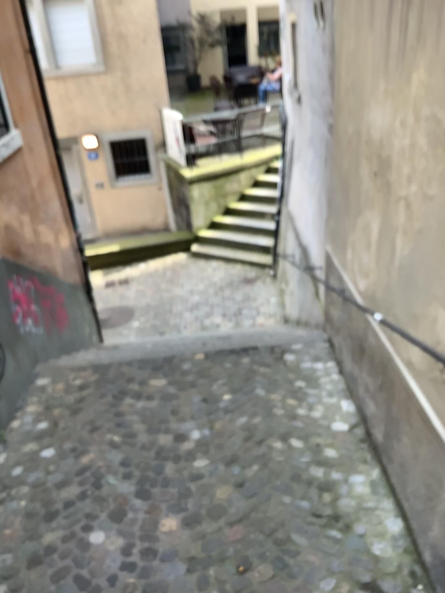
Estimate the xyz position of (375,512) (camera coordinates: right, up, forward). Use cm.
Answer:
(78, -113, 257)

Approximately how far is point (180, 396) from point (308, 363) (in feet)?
3.26

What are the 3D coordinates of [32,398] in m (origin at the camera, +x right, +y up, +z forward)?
(-1.39, -0.80, 3.72)

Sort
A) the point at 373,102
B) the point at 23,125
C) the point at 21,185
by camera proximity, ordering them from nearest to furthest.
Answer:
1. the point at 373,102
2. the point at 21,185
3. the point at 23,125

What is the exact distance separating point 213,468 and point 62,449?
99 cm

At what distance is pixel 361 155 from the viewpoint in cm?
280

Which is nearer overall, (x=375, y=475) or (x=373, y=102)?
(x=373, y=102)

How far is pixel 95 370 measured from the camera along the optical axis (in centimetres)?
398

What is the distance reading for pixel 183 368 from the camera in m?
3.91

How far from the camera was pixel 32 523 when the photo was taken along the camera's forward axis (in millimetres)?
2719

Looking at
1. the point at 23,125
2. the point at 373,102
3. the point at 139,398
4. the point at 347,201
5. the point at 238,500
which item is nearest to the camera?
the point at 373,102

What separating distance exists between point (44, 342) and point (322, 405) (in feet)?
8.42

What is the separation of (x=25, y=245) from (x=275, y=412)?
2476 mm

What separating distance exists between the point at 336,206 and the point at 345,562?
7.35ft

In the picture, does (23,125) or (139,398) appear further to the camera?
(23,125)

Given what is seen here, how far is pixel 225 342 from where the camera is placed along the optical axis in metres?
4.17

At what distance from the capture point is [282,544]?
2473 mm

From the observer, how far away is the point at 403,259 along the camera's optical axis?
2.33 meters

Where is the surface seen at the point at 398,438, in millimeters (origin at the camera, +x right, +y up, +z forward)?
(857, -716, 2441)

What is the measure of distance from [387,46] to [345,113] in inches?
33.0

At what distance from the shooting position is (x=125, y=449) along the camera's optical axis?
3.15 m

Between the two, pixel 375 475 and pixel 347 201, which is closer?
pixel 375 475

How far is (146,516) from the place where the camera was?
2691 mm
